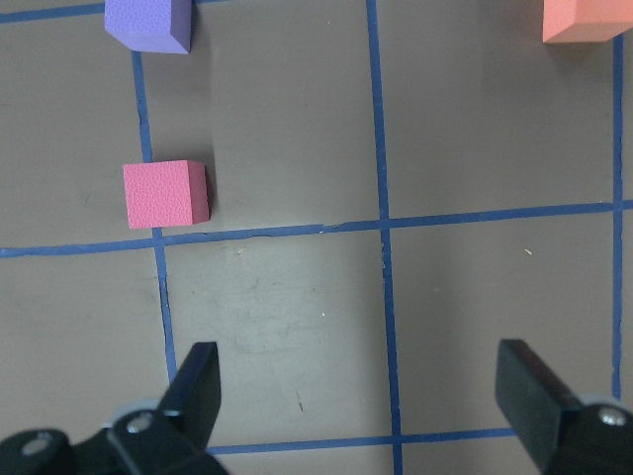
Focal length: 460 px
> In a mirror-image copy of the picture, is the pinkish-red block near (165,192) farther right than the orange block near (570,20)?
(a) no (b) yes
(b)
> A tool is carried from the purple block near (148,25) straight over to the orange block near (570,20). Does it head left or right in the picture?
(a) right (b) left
(a)
